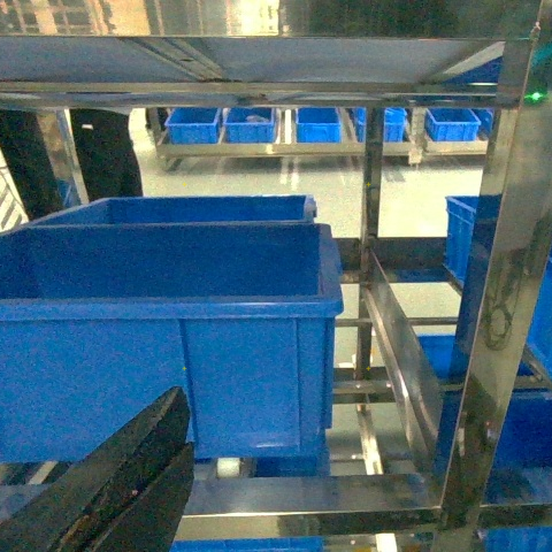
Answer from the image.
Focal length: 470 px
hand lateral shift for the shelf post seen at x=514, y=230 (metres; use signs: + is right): +0.097
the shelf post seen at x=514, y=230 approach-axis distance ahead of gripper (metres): 0.187
